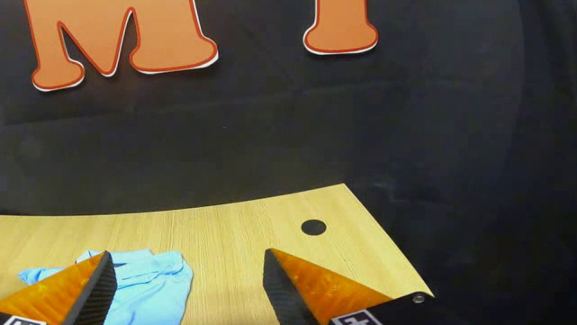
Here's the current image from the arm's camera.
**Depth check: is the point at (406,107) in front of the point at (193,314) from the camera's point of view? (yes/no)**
No

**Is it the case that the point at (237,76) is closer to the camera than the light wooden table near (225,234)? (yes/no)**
Yes

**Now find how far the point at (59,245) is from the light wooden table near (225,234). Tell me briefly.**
Approximately 384 millimetres.

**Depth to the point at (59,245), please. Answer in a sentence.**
It's 474 millimetres away.

